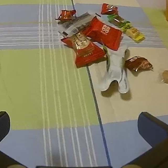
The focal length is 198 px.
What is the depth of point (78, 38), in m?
0.320
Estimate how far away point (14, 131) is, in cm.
23.7
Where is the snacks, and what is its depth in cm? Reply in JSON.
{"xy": [98, 36], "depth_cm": 34.8}
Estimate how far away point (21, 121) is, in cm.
24.7
